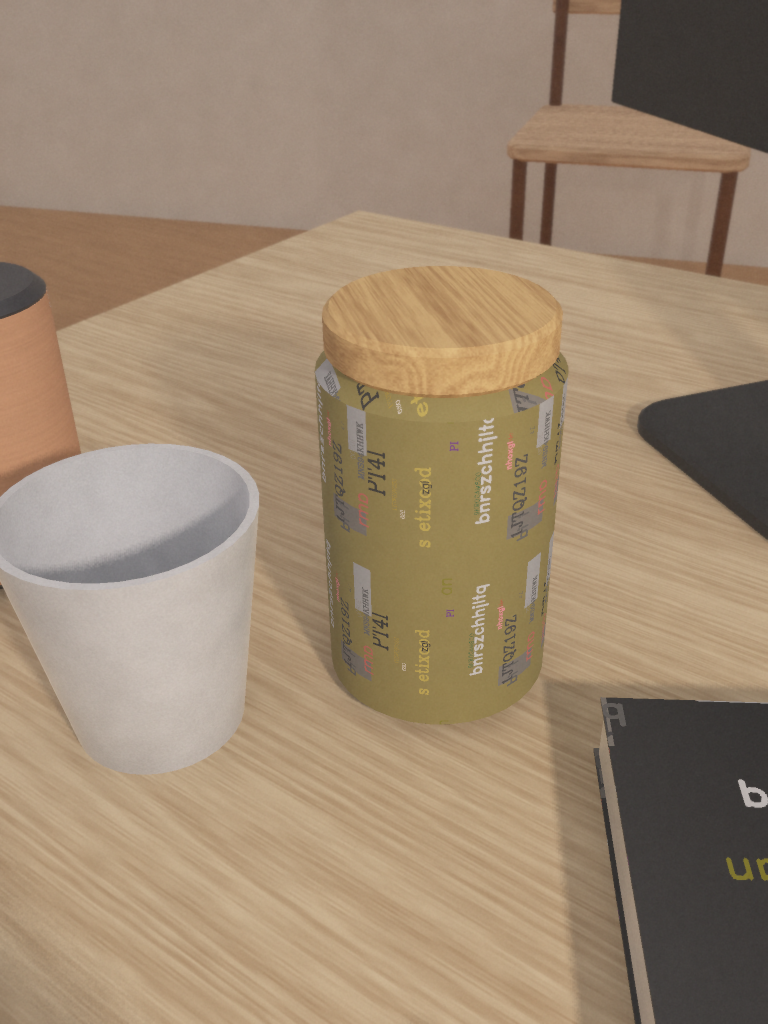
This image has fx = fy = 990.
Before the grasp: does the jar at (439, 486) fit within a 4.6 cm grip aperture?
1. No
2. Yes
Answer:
1.
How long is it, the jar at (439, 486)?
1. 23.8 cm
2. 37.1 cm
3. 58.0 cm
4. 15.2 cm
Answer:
4.
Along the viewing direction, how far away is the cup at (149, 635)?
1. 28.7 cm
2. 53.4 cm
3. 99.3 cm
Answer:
1.
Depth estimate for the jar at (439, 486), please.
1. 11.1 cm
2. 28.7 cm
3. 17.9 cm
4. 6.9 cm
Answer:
2.
